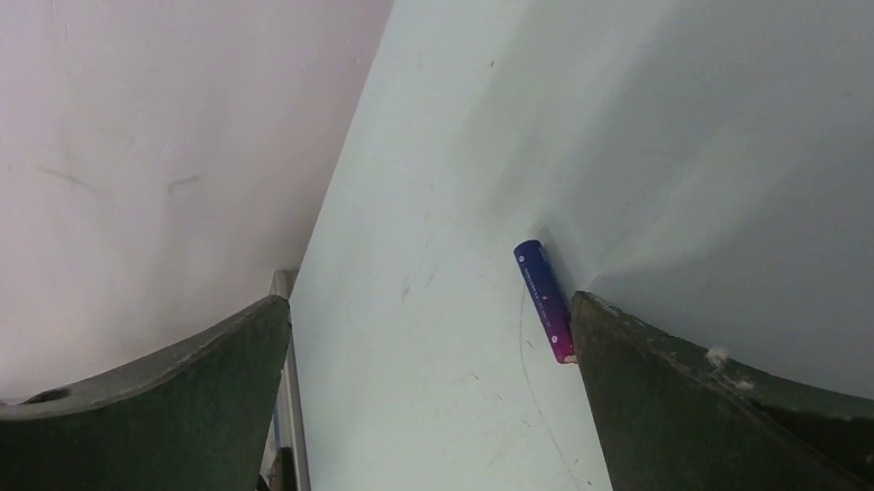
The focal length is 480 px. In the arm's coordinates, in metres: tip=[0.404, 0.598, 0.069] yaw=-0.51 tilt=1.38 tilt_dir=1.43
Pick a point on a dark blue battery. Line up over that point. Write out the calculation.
Dark blue battery: pixel (545, 300)
Where the gripper would land: (541, 308)
Gap right in the picture ≈ 0.010 m
Gap up in the picture ≈ 0.001 m
Picture right, in the arm's axes = (cos(yaw), sin(yaw)) = (cos(-0.51), sin(-0.51)) = (0.873, -0.488)
Picture up, in the arm's axes = (-sin(yaw), cos(yaw)) = (0.488, 0.873)
Move = gap right · picture right + gap up · picture up = 0.010 · (0.873, -0.488) + 0.001 · (0.488, 0.873) = (0.009, -0.004) m
Target = tip + move = (0.404, 0.598) + (0.009, -0.004) = (0.413, 0.594) m
Length of the move = √(0.009² + (-0.004)²) = 0.010 m
Lined up to begin with (within 0.02 m)? 0.010 < 0.02, so yes
